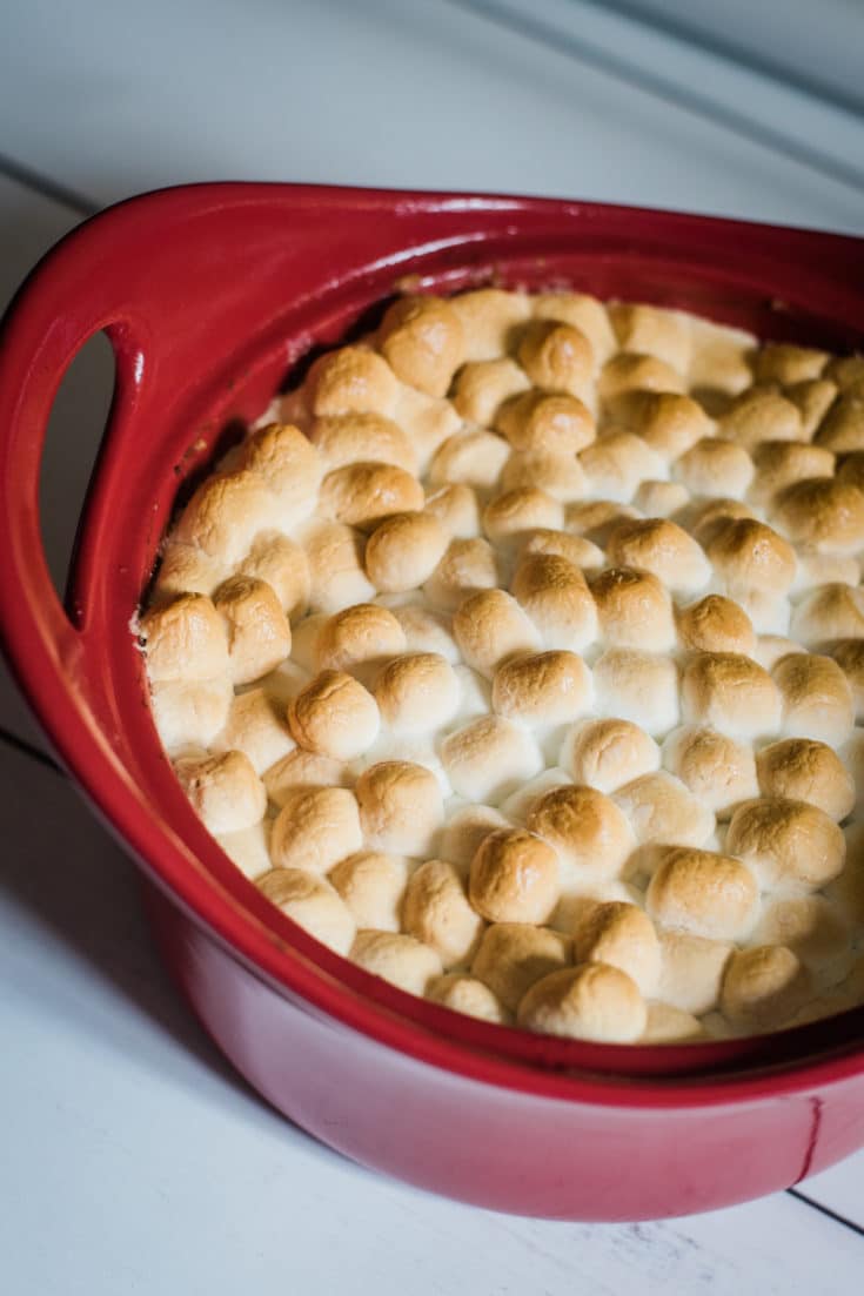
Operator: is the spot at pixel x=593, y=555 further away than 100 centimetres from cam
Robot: no
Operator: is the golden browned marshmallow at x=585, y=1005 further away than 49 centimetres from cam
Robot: no
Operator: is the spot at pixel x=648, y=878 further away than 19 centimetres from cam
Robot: yes
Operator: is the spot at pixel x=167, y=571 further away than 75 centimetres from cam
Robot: no
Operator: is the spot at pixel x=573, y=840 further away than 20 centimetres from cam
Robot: yes
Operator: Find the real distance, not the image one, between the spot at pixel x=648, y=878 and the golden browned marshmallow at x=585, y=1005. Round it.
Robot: around 0.04 metres
